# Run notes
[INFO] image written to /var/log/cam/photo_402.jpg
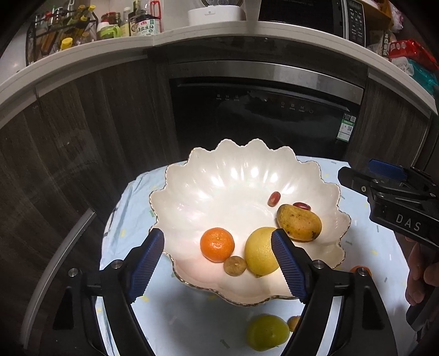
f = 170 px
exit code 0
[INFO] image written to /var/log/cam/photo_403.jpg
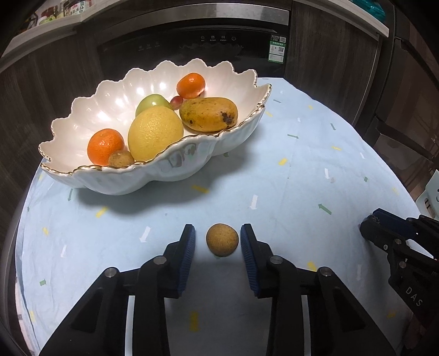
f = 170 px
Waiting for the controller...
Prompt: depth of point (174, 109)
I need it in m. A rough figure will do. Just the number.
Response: 0.23

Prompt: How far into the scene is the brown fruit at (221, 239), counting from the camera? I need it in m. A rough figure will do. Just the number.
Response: 0.11

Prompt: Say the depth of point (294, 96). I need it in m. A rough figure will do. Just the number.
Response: 0.28

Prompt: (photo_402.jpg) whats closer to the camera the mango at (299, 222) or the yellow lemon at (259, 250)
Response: yellow lemon

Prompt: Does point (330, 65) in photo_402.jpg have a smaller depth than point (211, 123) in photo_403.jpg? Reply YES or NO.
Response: NO

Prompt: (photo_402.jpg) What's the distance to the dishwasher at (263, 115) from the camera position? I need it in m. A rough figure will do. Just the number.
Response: 0.44

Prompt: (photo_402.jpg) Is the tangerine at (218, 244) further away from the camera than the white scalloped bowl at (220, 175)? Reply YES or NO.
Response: NO

